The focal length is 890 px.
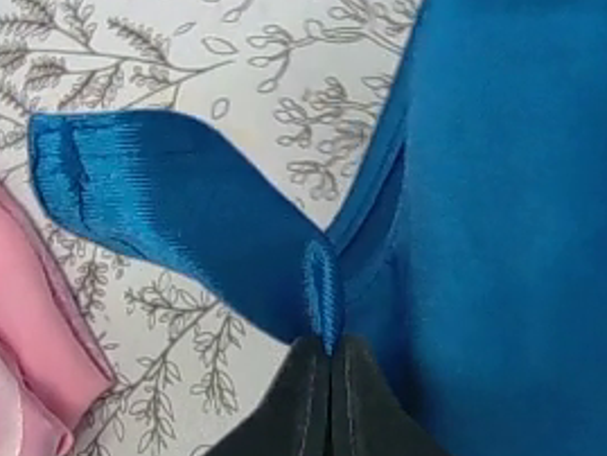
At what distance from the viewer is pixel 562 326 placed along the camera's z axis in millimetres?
158

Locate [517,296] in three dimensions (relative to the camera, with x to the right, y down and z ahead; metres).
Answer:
(0.039, 0.012, 0.158)

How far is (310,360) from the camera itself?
5.13 inches

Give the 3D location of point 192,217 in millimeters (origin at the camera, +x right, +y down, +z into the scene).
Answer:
(-16, -1, 130)

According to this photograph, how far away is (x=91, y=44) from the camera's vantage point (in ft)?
0.878

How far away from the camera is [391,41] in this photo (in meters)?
0.221

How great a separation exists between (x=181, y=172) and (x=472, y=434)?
2.70 inches

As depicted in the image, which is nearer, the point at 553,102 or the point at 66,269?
the point at 553,102

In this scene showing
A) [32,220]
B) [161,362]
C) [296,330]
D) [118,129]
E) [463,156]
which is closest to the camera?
[118,129]

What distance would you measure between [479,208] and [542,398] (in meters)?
0.036

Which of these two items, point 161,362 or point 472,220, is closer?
point 472,220

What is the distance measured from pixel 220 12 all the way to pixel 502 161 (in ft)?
0.361

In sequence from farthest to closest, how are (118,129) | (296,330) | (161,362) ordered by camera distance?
1. (161,362)
2. (296,330)
3. (118,129)

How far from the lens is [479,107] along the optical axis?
0.171 metres

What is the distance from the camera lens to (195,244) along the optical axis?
13.1cm

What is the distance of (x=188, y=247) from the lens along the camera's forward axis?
130 millimetres

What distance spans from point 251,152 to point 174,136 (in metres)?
0.112

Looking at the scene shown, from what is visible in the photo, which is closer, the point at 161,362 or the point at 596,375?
the point at 596,375

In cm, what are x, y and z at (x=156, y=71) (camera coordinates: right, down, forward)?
(-4.1, -4.4, 25.5)

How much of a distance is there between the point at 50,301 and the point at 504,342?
0.152m

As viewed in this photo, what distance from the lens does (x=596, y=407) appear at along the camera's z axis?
0.158m

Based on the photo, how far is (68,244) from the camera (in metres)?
0.270
